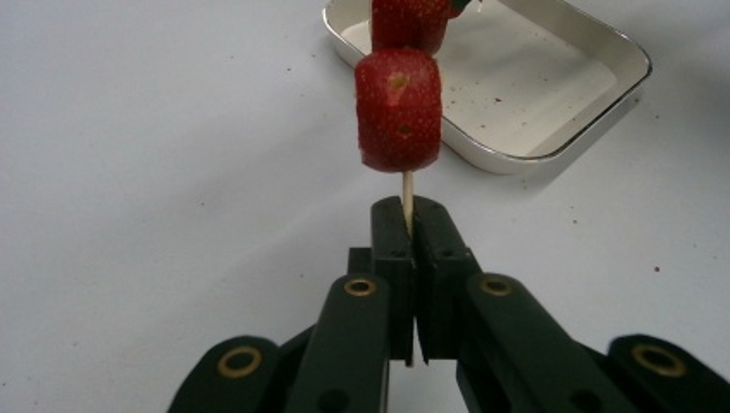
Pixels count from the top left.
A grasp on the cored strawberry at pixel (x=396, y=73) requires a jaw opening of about 1.8 cm.
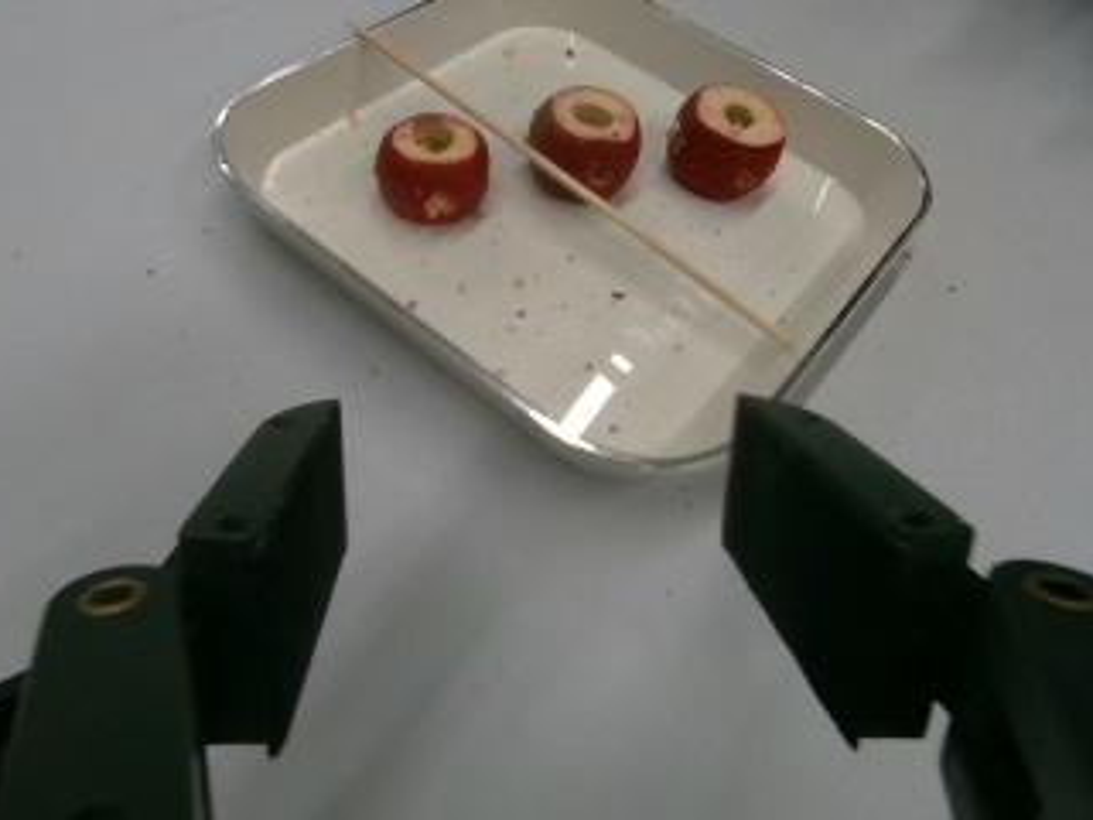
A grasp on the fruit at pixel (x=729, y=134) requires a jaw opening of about 3.0 cm.
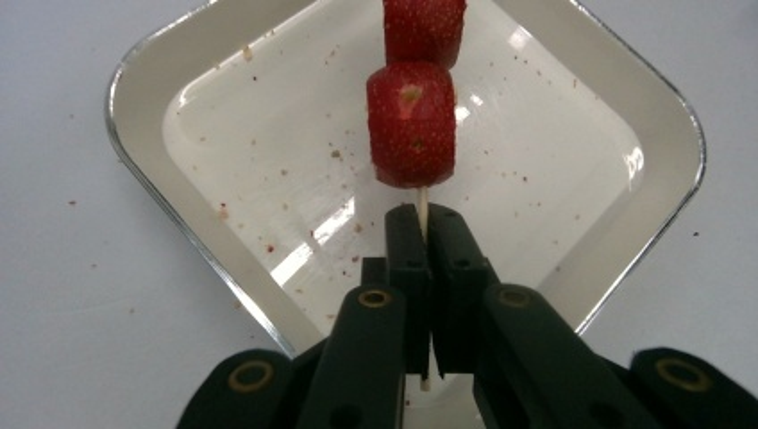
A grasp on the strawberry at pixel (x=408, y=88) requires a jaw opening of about 1.9 cm.
